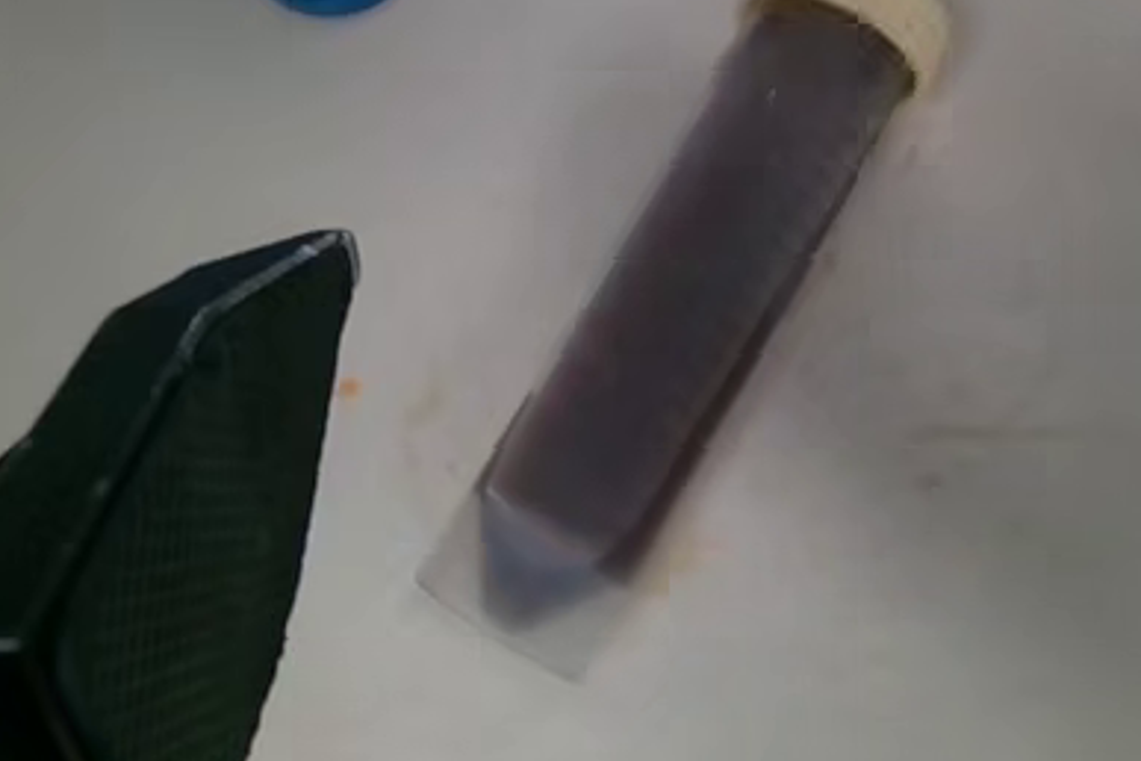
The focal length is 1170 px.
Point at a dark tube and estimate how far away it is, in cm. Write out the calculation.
Position in the image: (682, 275)
Opposite edges: (616, 252), (770, 339)
Size in pixels = sqrt((770 - 616)**2 + (339 - 252)**2) = 177 px
Real size ~ 2.9 cm
Depth = focal length * real size / size in pixels = 1170 * 2.9 / 177 = 19.2 cm
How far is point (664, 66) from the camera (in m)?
0.217
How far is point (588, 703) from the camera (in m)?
0.176
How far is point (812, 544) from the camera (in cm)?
18.2
